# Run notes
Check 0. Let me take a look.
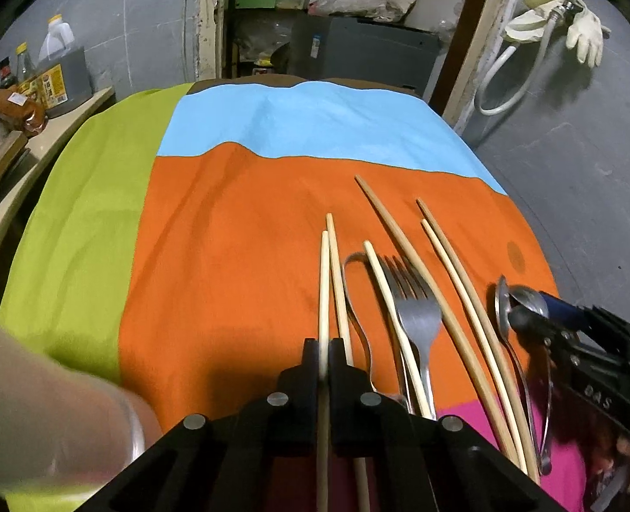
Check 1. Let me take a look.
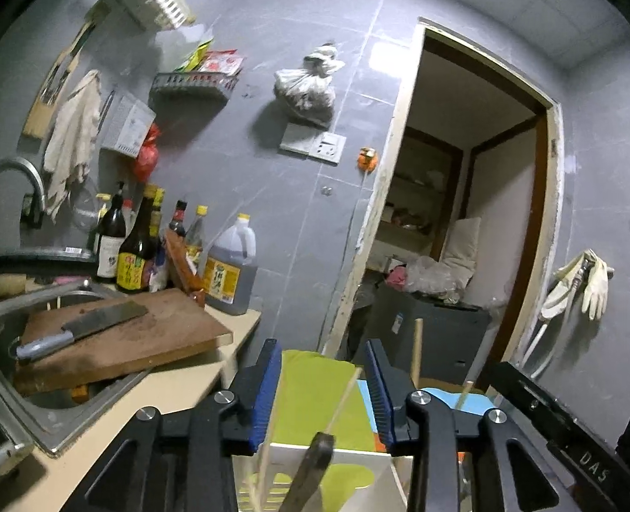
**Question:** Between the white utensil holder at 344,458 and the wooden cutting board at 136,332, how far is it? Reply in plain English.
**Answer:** Best guess: 36.8 centimetres.

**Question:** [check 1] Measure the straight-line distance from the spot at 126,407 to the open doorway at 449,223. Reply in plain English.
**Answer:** The distance is about 214.8 centimetres.

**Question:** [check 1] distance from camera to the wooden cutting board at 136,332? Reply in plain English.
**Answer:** I'd say 34.4 centimetres.

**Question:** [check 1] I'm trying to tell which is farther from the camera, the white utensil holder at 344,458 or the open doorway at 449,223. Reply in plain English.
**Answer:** I'd go with the open doorway.

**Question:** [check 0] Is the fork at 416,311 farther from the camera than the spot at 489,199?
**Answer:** no

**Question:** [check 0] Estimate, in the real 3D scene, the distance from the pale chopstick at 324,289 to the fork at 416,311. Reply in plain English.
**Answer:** approx 5.0 centimetres

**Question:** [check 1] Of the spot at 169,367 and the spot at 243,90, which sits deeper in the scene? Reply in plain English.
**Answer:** The spot at 243,90 is deeper.

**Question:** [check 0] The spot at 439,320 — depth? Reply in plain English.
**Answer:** Maybe 12.6 centimetres.

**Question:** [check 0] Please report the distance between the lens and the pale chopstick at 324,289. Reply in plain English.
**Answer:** 13.9 centimetres.

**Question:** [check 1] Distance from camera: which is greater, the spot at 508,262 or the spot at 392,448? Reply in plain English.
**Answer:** It's the spot at 508,262.

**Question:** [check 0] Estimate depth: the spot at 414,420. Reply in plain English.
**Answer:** It's roughly 6.6 centimetres from the lens.

